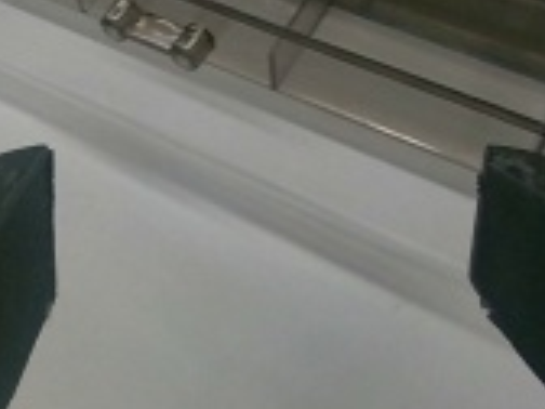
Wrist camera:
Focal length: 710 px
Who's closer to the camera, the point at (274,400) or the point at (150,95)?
point at (274,400)
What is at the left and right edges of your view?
My dark gripper fingers
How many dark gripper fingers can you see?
Two
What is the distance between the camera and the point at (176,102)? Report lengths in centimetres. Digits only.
25
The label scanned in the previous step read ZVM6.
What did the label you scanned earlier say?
ZVM6
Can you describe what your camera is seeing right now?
I see a plain pale surface between my two dark gripper fingers, with part of a clear, tinted plastic container with a divider along the top.
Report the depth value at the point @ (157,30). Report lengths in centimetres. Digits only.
20
